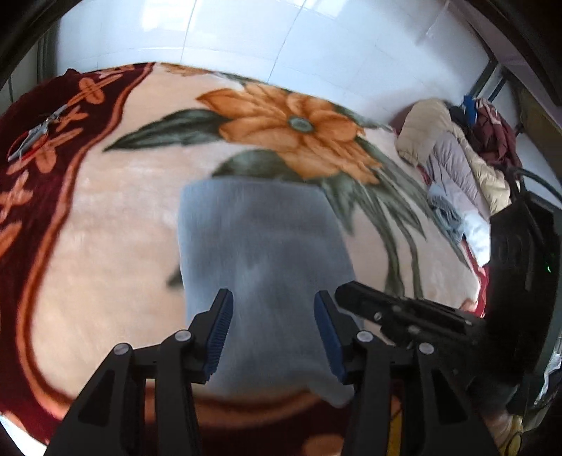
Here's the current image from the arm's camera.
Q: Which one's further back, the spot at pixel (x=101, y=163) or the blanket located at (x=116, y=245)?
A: Seen from the camera, of the spot at pixel (x=101, y=163) and the blanket located at (x=116, y=245) the further one is the spot at pixel (x=101, y=163).
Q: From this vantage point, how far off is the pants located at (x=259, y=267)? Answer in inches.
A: Relative to the camera, the pants located at (x=259, y=267) sits at a depth of 6.9 inches.
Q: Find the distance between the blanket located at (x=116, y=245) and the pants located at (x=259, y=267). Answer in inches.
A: The actual distance between the blanket located at (x=116, y=245) and the pants located at (x=259, y=267) is close to 5.6 inches.
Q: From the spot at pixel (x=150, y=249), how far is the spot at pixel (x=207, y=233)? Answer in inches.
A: From the spot at pixel (x=150, y=249) to the spot at pixel (x=207, y=233) it is 2.5 inches.
